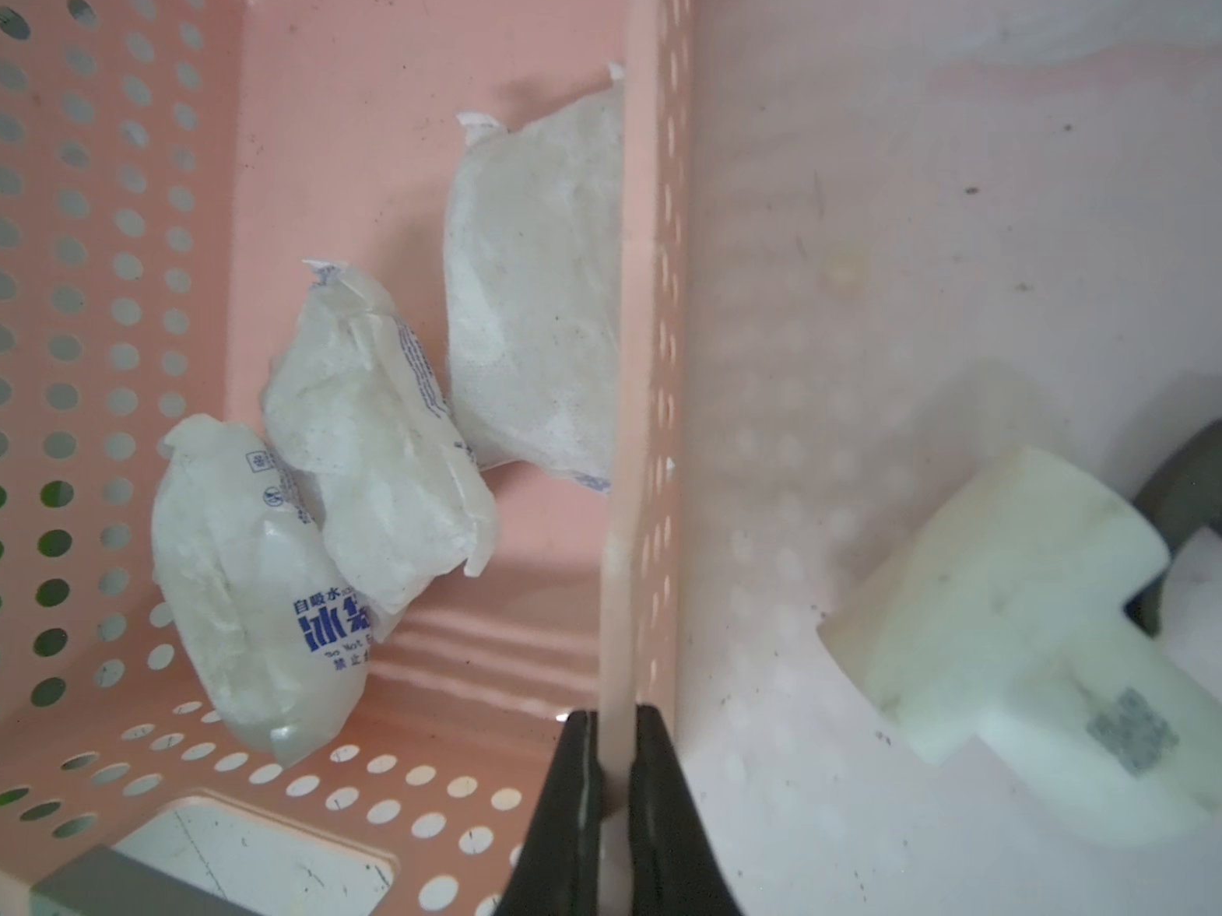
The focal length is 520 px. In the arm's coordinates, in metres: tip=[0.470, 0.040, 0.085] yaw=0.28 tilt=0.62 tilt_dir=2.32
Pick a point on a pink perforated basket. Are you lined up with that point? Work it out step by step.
Pink perforated basket: at (170, 135)
Going straight down, the gripper lands at: (676, 638)
Error right in the image ≈ -0.188 m
Error up in the image ≈ 0.164 m
Image right, in the arm's axes = (cos(yaw), sin(yaw)) = (cos(0.28), sin(0.28)) = (0.961, 0.276)
Image up, in the arm's axes = (-sin(yaw), cos(yaw)) = (-0.276, 0.961)
Move = error right × image right + error up × image up = -0.188 × (0.961, 0.276) + 0.164 × (-0.276, 0.961) = (-0.226, 0.106) m
New position = tip + move = (0.470, 0.040) + (-0.226, 0.106) = (0.244, 0.146) m
Distance to move = √((-0.226)² + 0.106²) = 0.250 m
Lined up (within 0.02 m)? 0.250 ≥ 0.02, so no
